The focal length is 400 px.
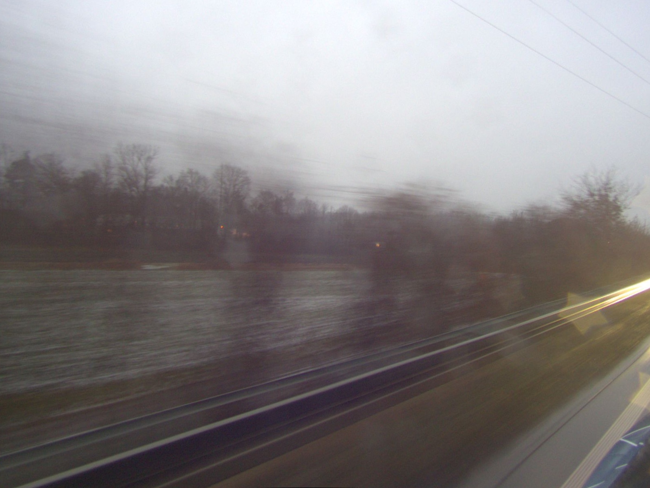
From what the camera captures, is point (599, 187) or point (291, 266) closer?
point (291, 266)

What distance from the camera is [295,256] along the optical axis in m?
6.09

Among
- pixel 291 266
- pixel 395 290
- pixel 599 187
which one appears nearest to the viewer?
pixel 291 266

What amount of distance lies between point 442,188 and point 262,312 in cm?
1990

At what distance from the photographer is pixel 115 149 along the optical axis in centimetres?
447

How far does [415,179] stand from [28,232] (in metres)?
7.68

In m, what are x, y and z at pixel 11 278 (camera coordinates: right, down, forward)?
(-3.11, 0.33, 3.88)

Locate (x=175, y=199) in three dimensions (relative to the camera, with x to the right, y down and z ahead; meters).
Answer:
(-1.88, -0.54, 4.97)

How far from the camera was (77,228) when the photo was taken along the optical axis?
4.10 m

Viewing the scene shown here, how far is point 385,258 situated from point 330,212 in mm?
1599

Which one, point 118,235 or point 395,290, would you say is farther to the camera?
point 395,290

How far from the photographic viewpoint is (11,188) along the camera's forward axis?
4.19m

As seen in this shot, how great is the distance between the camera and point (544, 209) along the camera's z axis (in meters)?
14.6

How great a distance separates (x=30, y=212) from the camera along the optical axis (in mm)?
4181

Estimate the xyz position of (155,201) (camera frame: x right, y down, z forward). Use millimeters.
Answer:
(-2053, -495, 4810)

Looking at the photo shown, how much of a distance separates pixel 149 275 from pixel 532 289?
12602mm

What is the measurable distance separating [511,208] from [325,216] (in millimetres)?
10723

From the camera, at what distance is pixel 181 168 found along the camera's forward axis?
5455mm

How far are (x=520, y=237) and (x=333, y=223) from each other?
7.92m

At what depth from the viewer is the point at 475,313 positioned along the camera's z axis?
10.4m

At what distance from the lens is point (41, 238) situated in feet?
12.5

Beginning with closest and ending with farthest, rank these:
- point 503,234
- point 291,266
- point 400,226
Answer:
point 291,266
point 400,226
point 503,234
